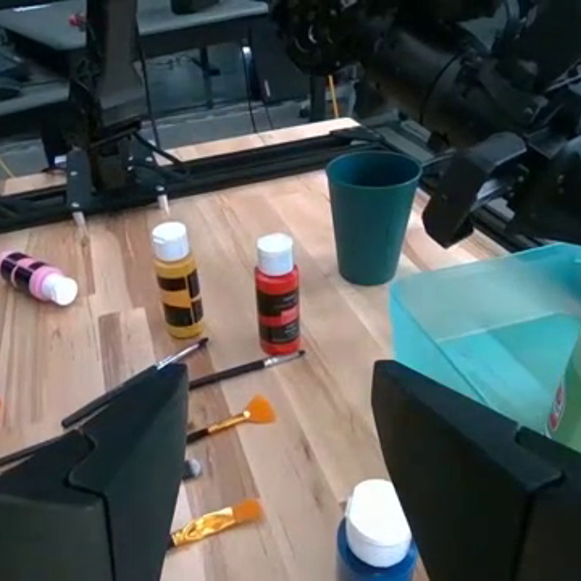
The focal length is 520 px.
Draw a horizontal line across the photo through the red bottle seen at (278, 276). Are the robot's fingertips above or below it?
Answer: In the photo, the robot's fingertips are below the red bottle seen at (278, 276).
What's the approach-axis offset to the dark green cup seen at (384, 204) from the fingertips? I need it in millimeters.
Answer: In the pointing direction, the distance still to close between the jaws and the dark green cup seen at (384, 204) is 337 mm.
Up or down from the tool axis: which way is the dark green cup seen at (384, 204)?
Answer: For pointing at the dark green cup seen at (384, 204), the required vertical shift in the gripper frame is down.
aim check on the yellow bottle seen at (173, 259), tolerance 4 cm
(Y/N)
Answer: N
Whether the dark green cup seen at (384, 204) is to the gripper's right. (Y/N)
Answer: Y
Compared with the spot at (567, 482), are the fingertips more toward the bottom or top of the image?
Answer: The fingertips are closer to the top edge than the spot at (567, 482).
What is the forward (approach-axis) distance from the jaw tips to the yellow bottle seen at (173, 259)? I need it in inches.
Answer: The approach depth from the fingertips to the yellow bottle seen at (173, 259) is about 11.8 in.
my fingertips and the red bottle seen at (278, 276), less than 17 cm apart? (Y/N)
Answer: N
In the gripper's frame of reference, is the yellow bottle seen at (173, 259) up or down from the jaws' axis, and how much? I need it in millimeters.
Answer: For the arm to point straight at the yellow bottle seen at (173, 259), its up/down shift in the tool frame is 66 mm down.
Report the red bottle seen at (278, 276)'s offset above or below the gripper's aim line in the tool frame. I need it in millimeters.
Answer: The up/down move of the end effector in its own frame that lines it up with the red bottle seen at (278, 276) is 71 mm down.
